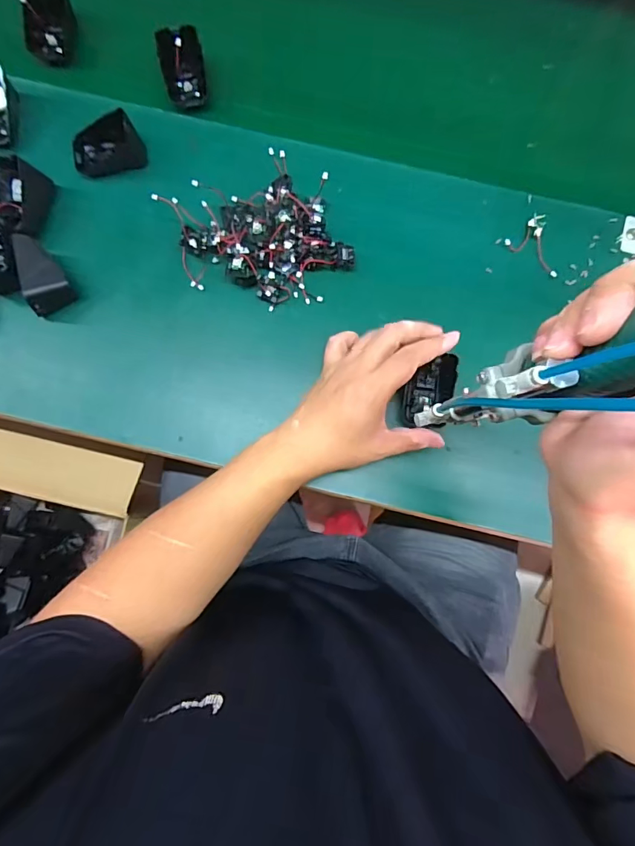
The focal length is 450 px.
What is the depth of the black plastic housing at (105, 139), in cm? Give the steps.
Edge pixels: (75, 167), (139, 134)
Physical size ≈ 7.2 cm
Size in pixels = √((139 − 75)² + (167 − 134)²) = 72 px
Depth = focal length × physical size ÷ size in pixels = 450 × 7.2 ÷ 72 = 45.0 cm
